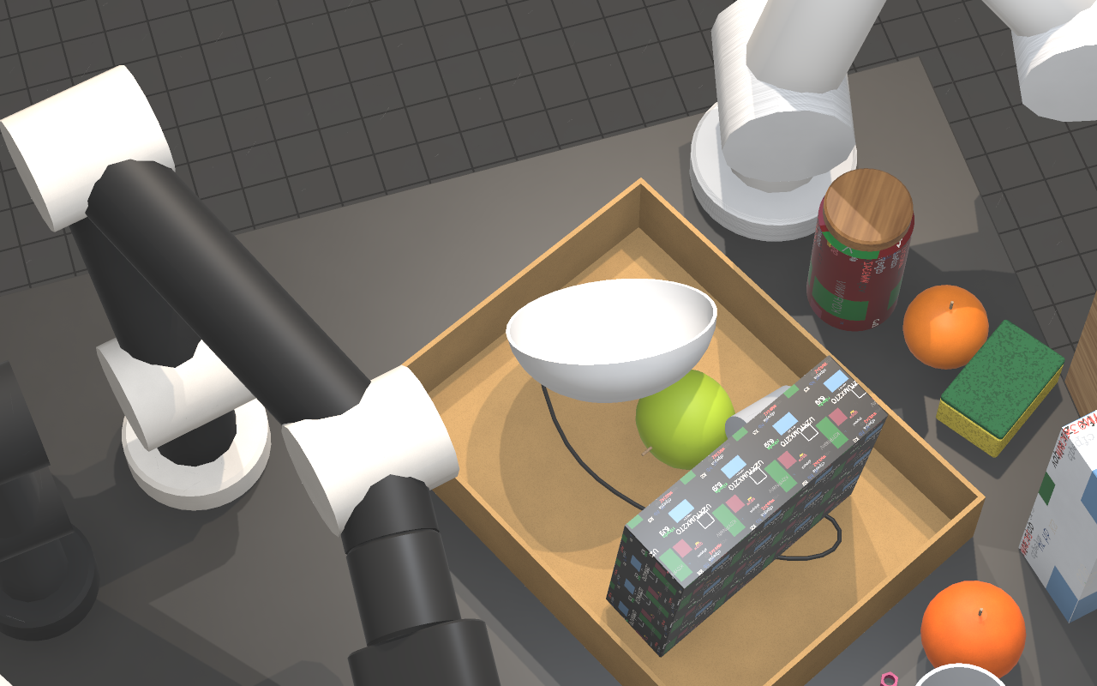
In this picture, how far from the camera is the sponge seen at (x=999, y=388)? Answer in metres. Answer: Close to 2.24 meters.
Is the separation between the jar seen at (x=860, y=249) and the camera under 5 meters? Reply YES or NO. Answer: YES
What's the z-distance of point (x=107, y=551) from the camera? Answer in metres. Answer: Roughly 2.21 meters from the viewpoint.
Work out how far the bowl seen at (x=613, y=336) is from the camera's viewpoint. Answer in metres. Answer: It's 2.25 meters away.
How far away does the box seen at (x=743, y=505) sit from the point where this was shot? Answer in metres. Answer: 2.04 meters, roughly.
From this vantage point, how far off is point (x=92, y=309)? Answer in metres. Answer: Maybe 2.32 meters.
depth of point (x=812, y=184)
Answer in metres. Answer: It's about 2.34 meters away.
